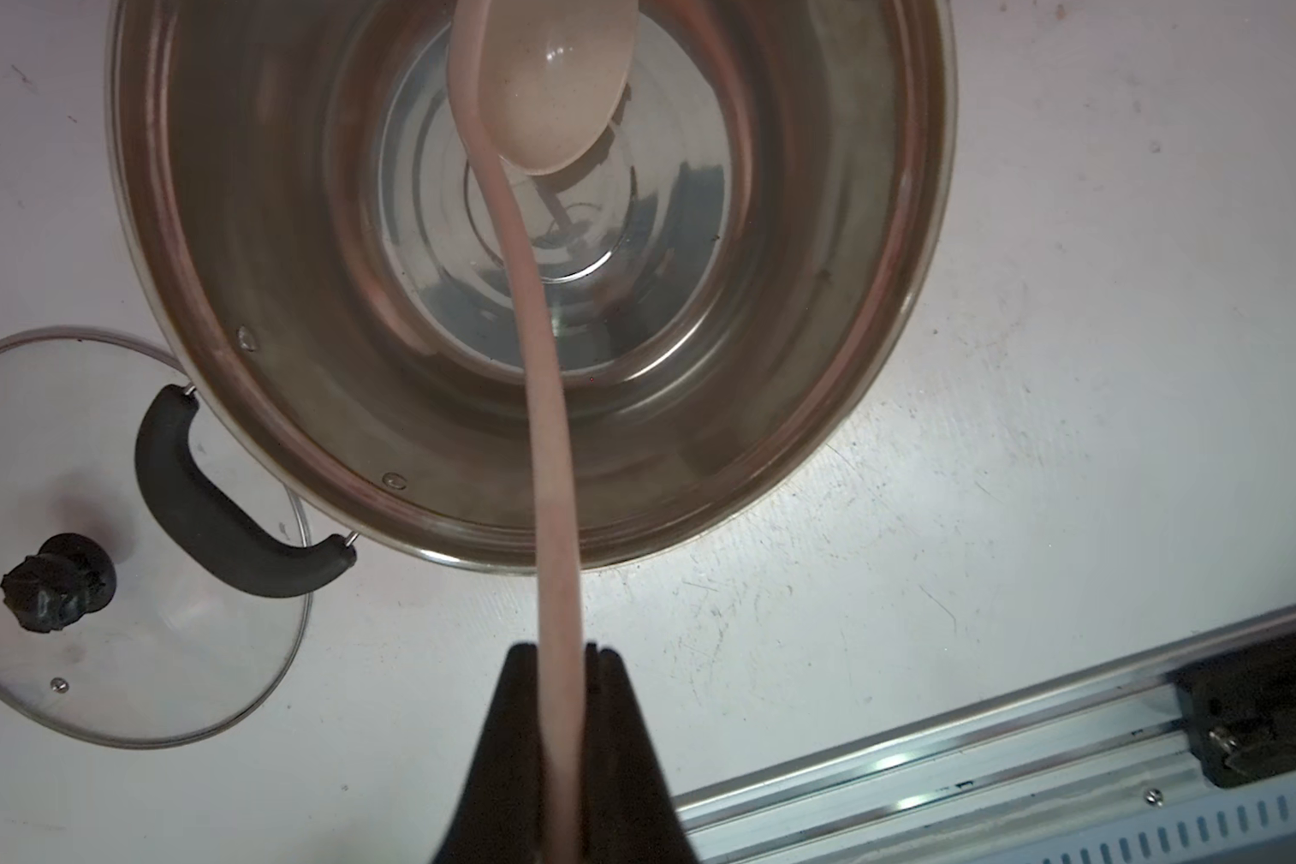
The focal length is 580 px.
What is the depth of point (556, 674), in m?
0.081
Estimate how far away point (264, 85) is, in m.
0.227
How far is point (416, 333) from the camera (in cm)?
30.2
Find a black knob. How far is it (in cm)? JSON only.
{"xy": [61, 584], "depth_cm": 29.8}
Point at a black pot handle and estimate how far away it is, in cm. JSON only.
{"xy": [220, 538], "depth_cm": 19.9}
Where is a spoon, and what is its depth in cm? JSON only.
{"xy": [545, 16], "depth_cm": 21.9}
